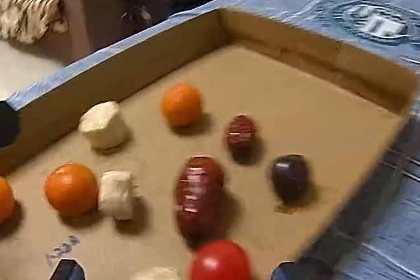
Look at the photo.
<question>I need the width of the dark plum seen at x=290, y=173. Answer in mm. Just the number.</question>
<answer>24</answer>
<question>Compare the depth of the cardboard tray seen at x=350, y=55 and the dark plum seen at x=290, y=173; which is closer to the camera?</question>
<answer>dark plum</answer>
